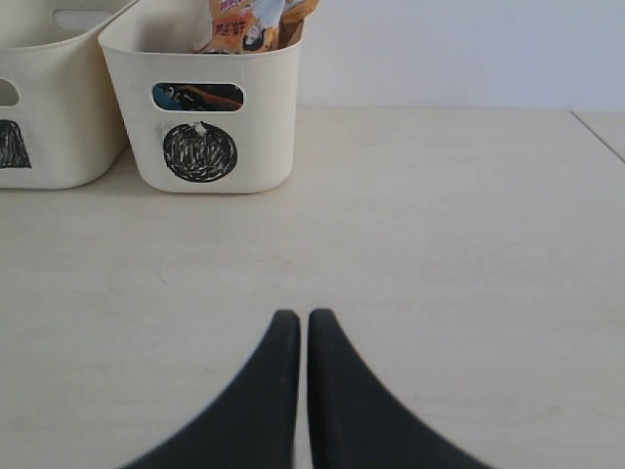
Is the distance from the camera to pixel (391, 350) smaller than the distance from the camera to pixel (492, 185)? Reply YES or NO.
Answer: YES.
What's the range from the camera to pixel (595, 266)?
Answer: About 404 millimetres.
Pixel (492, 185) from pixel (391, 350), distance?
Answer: About 257 millimetres.
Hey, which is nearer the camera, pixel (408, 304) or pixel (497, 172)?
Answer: Pixel (408, 304).
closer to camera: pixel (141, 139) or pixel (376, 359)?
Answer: Pixel (376, 359).
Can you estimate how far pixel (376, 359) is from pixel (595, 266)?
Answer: About 216 millimetres.
